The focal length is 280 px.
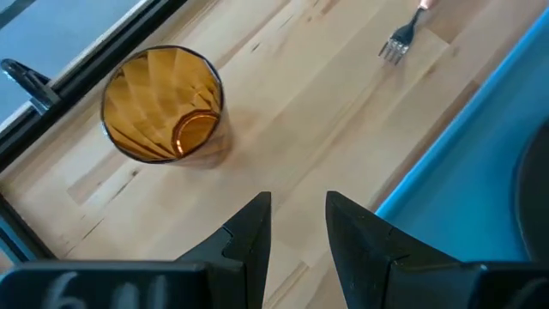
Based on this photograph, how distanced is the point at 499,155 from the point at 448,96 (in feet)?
0.274

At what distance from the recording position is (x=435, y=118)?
12.18 inches

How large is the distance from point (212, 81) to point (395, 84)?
212mm

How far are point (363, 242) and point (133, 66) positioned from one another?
8.38 inches

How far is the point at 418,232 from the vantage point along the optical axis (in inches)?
11.22

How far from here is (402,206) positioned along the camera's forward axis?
28.7 centimetres

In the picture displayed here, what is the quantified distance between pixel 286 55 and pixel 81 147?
0.847ft

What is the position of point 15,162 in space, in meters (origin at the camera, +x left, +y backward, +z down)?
(0.295, -0.311, 0.006)

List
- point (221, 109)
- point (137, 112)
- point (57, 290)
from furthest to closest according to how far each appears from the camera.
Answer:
point (137, 112) > point (221, 109) > point (57, 290)

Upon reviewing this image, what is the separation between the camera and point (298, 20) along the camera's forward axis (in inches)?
13.24

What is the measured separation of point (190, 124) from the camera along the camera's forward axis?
12.23 inches

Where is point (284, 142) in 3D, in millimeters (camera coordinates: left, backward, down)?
(-9, -309, -16)

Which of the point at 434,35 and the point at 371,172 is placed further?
the point at 434,35

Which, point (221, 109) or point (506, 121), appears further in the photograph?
point (506, 121)

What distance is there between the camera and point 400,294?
0.055m

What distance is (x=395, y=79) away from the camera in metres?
0.319

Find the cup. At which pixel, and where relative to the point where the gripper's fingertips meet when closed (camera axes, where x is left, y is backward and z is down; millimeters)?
(163, 102), offset (118, -155, -71)

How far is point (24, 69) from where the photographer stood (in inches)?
12.10
